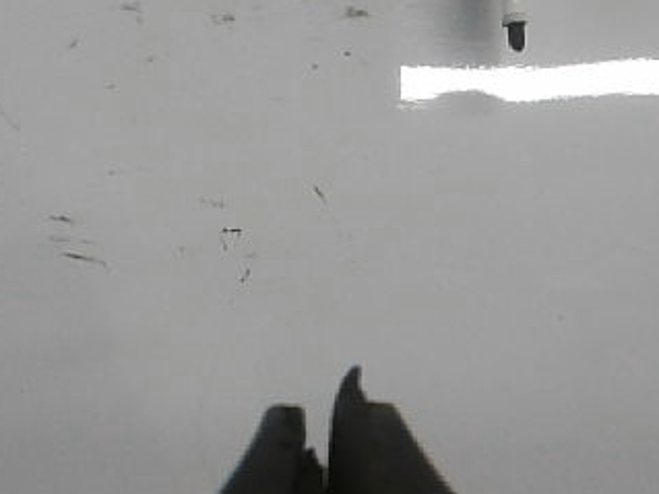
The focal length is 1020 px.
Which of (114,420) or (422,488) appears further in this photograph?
(114,420)

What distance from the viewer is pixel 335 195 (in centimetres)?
31.6

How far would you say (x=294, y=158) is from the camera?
1.035ft

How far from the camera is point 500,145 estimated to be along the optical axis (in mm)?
315

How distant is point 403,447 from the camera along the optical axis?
4.04 inches

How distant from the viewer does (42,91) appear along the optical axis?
0.31 metres

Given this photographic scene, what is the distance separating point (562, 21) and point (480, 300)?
8.9 cm

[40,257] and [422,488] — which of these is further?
[40,257]

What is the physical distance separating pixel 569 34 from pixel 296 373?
0.14 metres

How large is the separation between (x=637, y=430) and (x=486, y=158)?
0.10 m

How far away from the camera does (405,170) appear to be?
31.6 centimetres

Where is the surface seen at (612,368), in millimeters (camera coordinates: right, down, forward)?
(89, 38, 320)

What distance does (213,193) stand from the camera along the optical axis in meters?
0.32

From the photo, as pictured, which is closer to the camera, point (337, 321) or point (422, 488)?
point (422, 488)

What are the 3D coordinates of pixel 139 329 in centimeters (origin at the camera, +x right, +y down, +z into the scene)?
(-6.0, 2.6, 32.1)

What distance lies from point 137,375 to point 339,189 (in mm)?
87

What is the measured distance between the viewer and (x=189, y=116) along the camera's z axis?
315 mm

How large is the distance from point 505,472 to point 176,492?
105 millimetres

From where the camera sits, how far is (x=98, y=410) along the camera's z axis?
0.32 metres

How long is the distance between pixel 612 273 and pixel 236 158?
12.3 centimetres

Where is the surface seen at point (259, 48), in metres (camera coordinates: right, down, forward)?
(-0.022, -0.061, 0.313)
